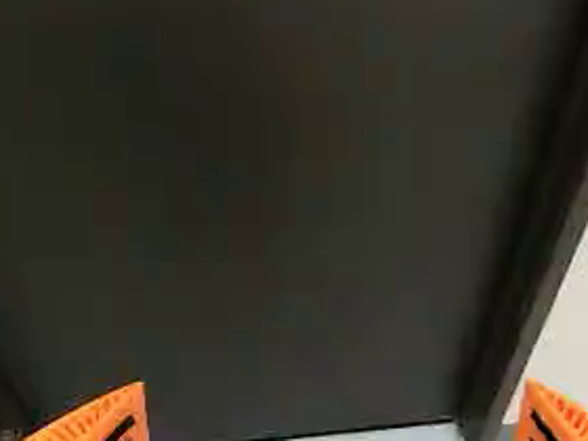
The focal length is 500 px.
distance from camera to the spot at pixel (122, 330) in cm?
83.5 cm
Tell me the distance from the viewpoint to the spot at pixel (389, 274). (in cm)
82.1 cm
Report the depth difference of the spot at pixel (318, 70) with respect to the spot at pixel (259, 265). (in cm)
-15.6 cm
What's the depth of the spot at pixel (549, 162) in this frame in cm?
70.6 cm
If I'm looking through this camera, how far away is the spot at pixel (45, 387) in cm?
88.9 cm
